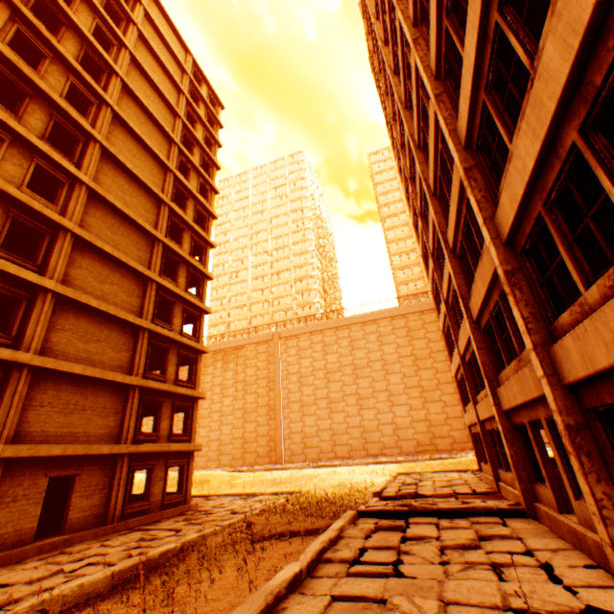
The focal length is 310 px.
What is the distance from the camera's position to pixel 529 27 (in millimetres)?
5820

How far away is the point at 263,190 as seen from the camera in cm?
7588

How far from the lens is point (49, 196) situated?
51.4 ft

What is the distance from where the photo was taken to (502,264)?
21.2 ft

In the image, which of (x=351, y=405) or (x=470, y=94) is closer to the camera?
(x=470, y=94)

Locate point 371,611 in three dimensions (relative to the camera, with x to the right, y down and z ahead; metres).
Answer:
(0.90, 4.24, 4.27)

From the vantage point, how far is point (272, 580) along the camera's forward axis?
5.03 meters

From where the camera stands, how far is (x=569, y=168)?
4.20 m

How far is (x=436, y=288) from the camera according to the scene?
20.3 m

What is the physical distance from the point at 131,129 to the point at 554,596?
25.4 metres

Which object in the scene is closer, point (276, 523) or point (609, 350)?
point (609, 350)

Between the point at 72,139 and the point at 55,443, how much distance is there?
47.0 feet

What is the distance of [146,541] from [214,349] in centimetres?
4108

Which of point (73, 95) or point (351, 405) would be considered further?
point (351, 405)

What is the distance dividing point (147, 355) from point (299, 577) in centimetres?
1462

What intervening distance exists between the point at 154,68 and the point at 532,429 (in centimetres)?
3121

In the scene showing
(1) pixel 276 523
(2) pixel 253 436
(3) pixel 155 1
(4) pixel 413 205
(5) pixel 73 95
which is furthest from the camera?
(2) pixel 253 436

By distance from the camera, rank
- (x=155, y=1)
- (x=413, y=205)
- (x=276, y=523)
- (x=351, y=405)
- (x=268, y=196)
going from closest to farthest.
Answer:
(x=276, y=523), (x=413, y=205), (x=155, y=1), (x=351, y=405), (x=268, y=196)

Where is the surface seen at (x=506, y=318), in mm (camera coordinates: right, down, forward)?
(5079, 281, 7832)

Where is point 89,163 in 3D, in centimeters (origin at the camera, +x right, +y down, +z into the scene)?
(-1116, -737, 1577)

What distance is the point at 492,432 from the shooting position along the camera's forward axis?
12.3 metres

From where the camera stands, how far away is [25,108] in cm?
1337

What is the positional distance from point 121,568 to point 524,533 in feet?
32.5
